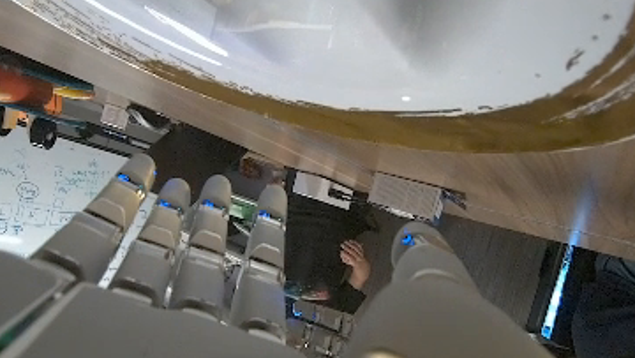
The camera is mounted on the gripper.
Tell me whether the spot at pixel (403,164) is closer to the camera than the spot at pixel (510,50). Answer: no
From this vantage point, how far off is the spot at pixel (420,99)? [mm] Digits only. Answer: 202
Give me the depth of the spot at pixel (283,106). [mm] Digits only. Answer: 263
Okay, the spot at pixel (602,318) versus the spot at pixel (253,52): which one's closer to the camera? Answer: spot at pixel (253,52)
Where along the depth axis is the spot at pixel (13,136), counting from the camera? [mm] Digits only. Answer: 1555
In the actual world, the spot at pixel (420,99) is how far from the spot at pixel (283,106)? [mm] Digits only. Answer: 96
